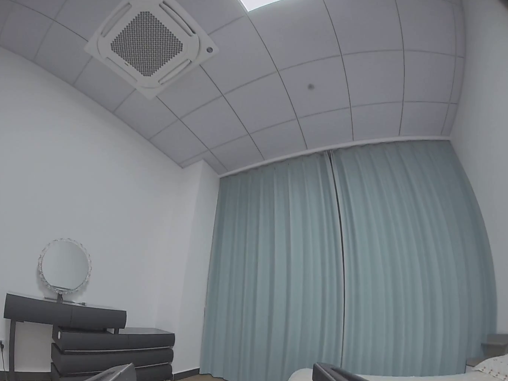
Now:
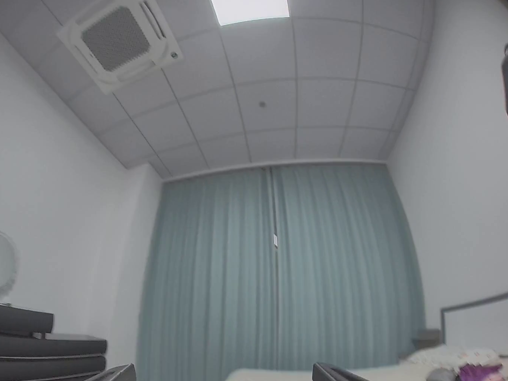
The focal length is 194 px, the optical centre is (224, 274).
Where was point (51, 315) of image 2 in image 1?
[124, 312]
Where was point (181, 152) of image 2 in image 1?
[234, 146]
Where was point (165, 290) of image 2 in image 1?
[229, 285]
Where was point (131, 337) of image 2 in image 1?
[196, 330]
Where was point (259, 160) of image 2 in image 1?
[315, 145]
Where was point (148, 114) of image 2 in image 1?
[195, 113]
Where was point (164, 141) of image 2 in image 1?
[216, 137]
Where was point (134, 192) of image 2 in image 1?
[192, 191]
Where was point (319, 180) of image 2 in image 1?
[382, 162]
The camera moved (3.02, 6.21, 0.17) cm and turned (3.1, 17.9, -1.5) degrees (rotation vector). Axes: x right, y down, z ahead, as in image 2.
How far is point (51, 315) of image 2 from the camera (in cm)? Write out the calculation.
Same point in image 1: (124, 312)
Lens distortion: too large to triangulate
Depth ≈ 123.1 cm
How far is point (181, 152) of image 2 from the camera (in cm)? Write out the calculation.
Same point in image 1: (234, 146)
Lens distortion: too large to triangulate
Depth ≈ 225.7 cm
